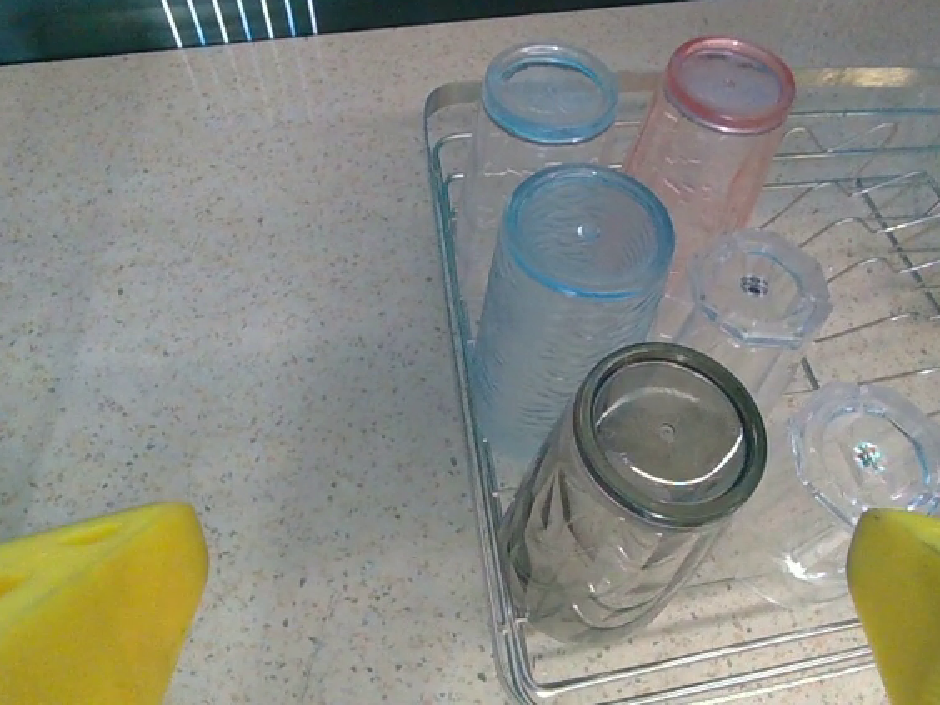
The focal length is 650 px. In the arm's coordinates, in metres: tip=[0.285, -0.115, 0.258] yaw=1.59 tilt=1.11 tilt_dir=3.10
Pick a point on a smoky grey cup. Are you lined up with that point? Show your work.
Smoky grey cup: pixel (647, 489)
Going straight down, the gripper lands at: (462, 699)
Offset right in the picture ~ 0.045 m
Offset up in the picture ~ 0.040 m
Picture right, in the arm's axes = (cos(yaw), sin(yaw)) = (cos(1.59), sin(1.59)) = (-0.019, 1.000)
Picture up, in the arm's axes = (-sin(yaw), cos(yaw)) = (-1.000, -0.019)
Move = offset right * picture right + offset up * picture up = 0.045 * (-0.019, 1.000) + 0.040 * (-1.000, -0.019) = (-0.041, 0.044) m
Target = tip + move = (0.285, -0.115) + (-0.041, 0.044) = (0.244, -0.071) m
Length of the move = sqrt((-0.041)**2 + 0.044**2) = 0.060 m
Lined up (within 0.02 m)? 0.060 >= 0.02, so no
